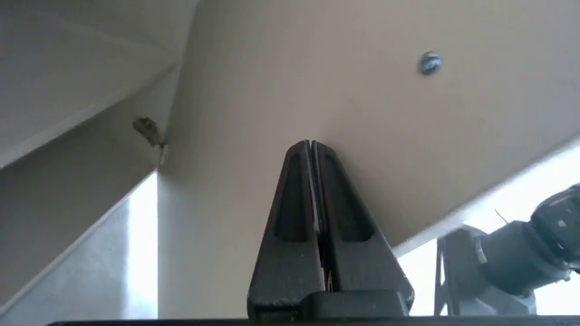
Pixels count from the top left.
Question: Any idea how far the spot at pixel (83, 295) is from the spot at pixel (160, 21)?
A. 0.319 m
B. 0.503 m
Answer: B. 0.503 m

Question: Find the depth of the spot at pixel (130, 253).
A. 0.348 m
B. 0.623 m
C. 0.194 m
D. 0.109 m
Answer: B. 0.623 m

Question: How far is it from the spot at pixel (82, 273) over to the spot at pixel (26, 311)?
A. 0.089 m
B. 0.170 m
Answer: A. 0.089 m

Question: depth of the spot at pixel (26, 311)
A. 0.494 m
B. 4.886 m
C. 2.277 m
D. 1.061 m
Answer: A. 0.494 m

